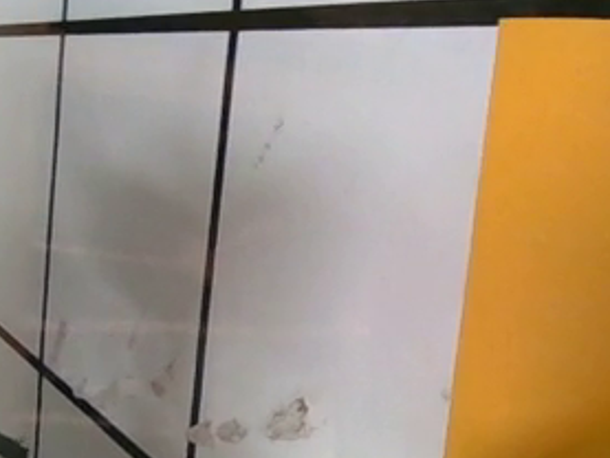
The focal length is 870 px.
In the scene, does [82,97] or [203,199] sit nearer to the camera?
[203,199]

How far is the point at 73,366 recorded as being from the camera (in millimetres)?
246

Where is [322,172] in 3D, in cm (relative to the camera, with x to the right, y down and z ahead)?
(0.3, -0.9, 14.9)

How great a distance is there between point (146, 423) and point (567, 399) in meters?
0.133

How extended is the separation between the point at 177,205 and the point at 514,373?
0.364 ft

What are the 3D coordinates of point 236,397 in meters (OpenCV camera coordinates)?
(-0.013, 0.033, 0.170)

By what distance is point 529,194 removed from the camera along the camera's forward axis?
9.9cm

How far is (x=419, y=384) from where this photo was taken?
0.414 feet

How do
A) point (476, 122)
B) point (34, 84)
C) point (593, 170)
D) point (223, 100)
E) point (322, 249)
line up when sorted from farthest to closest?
point (34, 84), point (223, 100), point (322, 249), point (476, 122), point (593, 170)

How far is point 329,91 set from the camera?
14.8 centimetres

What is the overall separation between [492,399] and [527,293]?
0.014 m

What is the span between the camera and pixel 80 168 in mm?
244

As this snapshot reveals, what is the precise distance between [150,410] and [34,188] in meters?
0.105

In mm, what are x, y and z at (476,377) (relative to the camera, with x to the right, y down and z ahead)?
(21, 18, 104)

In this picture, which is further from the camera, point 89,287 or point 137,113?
point 89,287

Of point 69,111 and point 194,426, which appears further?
point 69,111

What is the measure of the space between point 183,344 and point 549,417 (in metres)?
0.109

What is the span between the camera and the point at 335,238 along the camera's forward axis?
0.145 meters

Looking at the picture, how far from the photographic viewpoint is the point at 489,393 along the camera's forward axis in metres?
0.102

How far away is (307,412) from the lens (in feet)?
0.492

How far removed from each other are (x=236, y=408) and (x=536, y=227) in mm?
89

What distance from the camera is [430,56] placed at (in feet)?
0.418

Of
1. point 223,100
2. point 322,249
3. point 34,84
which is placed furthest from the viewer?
point 34,84
